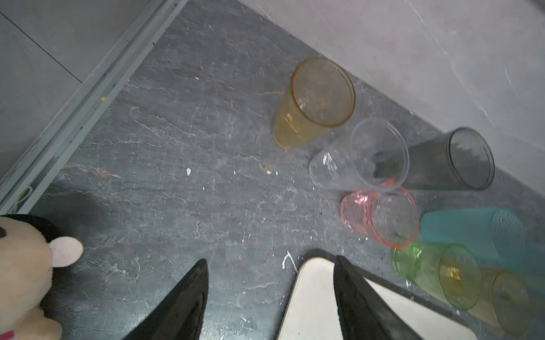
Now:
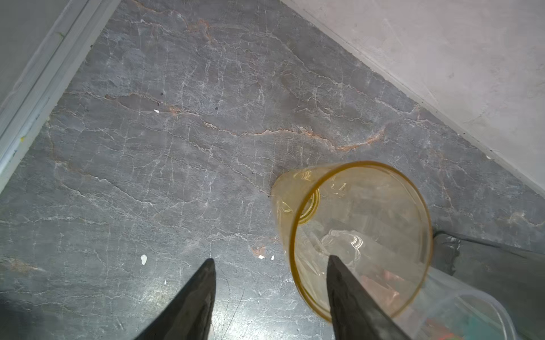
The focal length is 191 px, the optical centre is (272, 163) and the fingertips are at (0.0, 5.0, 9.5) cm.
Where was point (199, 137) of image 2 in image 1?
[224, 94]
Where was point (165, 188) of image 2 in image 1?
[202, 125]
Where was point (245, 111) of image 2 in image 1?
[252, 80]
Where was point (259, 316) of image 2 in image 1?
[270, 214]
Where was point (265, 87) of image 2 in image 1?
[263, 66]
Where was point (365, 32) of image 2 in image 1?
[321, 38]
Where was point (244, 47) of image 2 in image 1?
[249, 44]
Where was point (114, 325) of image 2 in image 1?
[167, 218]
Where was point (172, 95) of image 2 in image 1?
[206, 69]
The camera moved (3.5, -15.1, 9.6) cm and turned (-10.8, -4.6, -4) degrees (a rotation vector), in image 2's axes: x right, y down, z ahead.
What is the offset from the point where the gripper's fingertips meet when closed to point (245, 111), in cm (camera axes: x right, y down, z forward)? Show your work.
Same point in image 1: (252, 80)
Lens distortion: small, but non-square pixels can throw off triangulation
Estimated depth ~ 22.5 cm
Right of the camera ~ -3.1 cm
Down from the camera ~ -5.7 cm
Offset = (right, down, depth) - fingertips = (-3.1, -5.7, 22.5) - (0.0, 5.0, 9.5) = (-3.1, -10.7, 13.0) cm
Is that point where the fingertips would close? no
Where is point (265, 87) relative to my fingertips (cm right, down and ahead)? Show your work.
Same point in image 1: (263, 66)
Lens distortion: small, but non-square pixels can throw off triangulation
Estimated depth ~ 22.9 cm
Right of the camera ~ -0.8 cm
Down from the camera ~ -8.5 cm
Offset = (right, down, depth) - fingertips = (-0.8, -8.5, 22.9) - (0.0, 5.0, 9.5) = (-0.8, -13.5, 13.4) cm
Is that point where the fingertips would close? no
